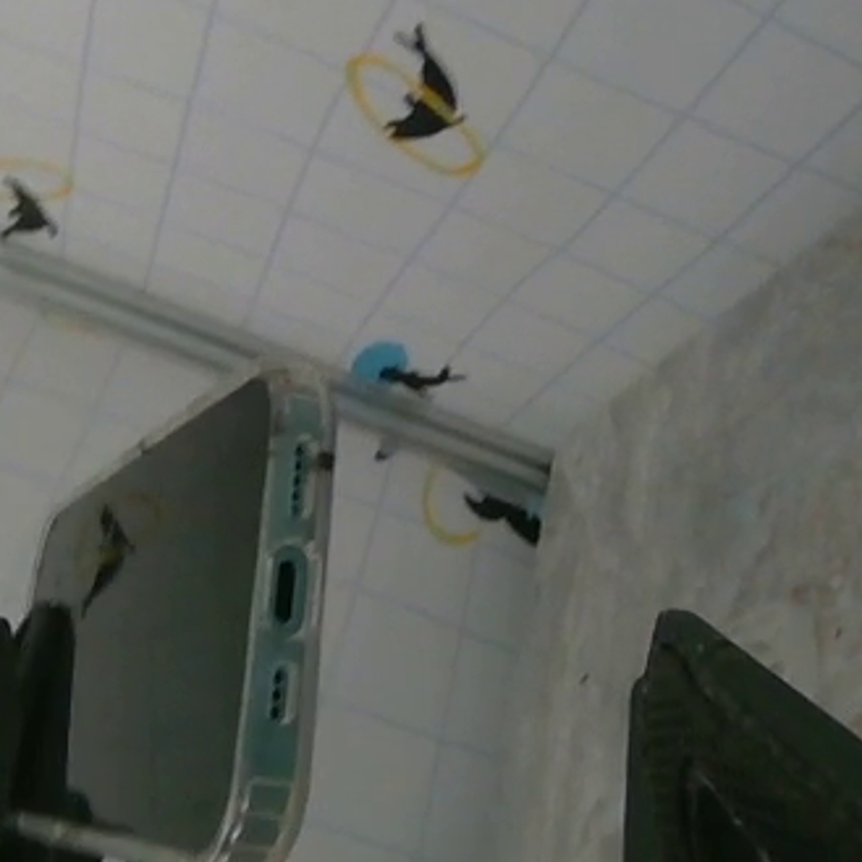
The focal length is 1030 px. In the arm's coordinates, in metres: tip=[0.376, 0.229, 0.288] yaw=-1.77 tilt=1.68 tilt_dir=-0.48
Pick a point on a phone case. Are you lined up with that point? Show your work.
Phone case: at (286, 614)
Where the gripper would land, going straight down: right of the picture
Offset right in the picture ≈ -0.017 m
Offset up in the picture ≈ 0.044 m
Picture right, in the arm's axes = (cos(yaw), sin(yaw)) = (cos(-1.77), sin(-1.77)) = (-0.198, -0.980)
Picture up, in the arm's axes = (-sin(yaw), cos(yaw)) = (0.980, -0.198)
Move = offset right × picture right + offset up × picture up = -0.017 × (-0.198, -0.980) + 0.044 × (0.980, -0.198) = (0.046, 0.008) m
Goal = tip + move = (0.376, 0.229) + (0.046, 0.008) = (0.422, 0.237) m
Length of the move = √(0.046² + 0.008²) = 0.047 m
Lined up (within 0.02 m)? 0.047 ≥ 0.02, so no
